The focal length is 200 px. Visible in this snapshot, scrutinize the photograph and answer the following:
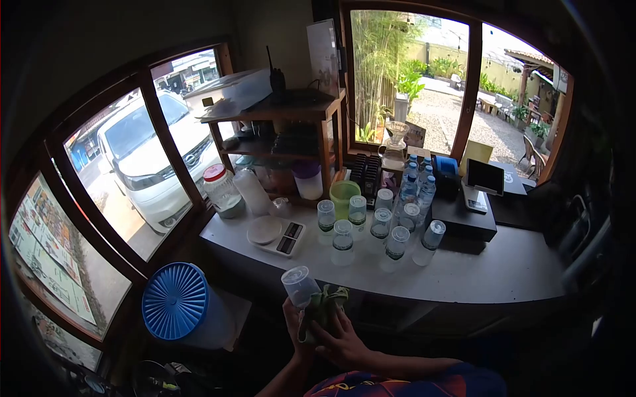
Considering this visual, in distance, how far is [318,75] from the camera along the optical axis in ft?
2.39

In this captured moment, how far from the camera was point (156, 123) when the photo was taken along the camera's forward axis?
59.9 centimetres

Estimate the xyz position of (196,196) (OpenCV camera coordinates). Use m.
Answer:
(-0.599, 0.019, 0.894)

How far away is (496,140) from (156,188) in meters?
6.90

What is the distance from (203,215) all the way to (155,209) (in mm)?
1559

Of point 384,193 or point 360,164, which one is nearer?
point 384,193

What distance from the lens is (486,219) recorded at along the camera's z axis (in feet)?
2.11

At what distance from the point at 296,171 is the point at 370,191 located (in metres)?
0.35

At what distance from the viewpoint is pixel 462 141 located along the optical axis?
0.89m

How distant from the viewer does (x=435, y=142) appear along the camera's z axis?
11.696ft

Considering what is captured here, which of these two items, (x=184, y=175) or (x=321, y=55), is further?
(x=184, y=175)

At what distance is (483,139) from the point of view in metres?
3.67

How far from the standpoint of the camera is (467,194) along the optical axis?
74.0 centimetres

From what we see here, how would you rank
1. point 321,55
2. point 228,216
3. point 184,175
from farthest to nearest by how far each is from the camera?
point 228,216 → point 184,175 → point 321,55

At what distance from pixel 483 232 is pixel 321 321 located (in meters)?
0.74

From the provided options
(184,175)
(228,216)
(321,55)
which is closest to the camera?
(321,55)

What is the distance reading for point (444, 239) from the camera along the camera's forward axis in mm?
681

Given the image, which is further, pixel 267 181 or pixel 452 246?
pixel 267 181

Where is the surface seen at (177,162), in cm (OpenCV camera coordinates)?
(-61.8, -13.8, 75.1)

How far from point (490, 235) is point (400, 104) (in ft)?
12.60

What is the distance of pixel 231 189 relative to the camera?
0.90m

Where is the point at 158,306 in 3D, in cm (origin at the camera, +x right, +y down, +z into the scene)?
(-59.6, 43.1, 50.7)

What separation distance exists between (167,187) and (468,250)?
258.1cm
